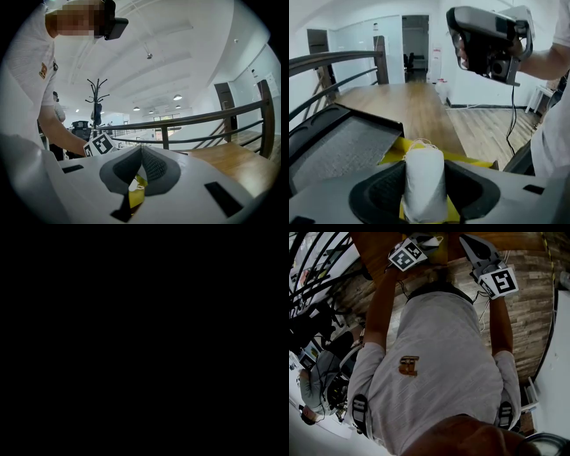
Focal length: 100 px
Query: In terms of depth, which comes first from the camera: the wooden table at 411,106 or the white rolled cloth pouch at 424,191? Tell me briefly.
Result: The white rolled cloth pouch is in front.
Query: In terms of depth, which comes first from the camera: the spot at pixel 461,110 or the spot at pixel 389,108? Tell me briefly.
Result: The spot at pixel 389,108 is in front.
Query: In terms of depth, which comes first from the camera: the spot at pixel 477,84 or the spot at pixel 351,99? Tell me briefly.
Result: The spot at pixel 351,99 is in front.
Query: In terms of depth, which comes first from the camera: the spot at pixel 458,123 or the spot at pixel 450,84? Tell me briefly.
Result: The spot at pixel 458,123 is in front.
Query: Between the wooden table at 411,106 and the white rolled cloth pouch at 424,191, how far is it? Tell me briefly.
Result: The distance is about 0.34 m.
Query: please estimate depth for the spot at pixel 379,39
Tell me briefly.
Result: I'd say 1.41 m.
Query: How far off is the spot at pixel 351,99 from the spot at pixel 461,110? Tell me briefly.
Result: Looks like 2.03 m.
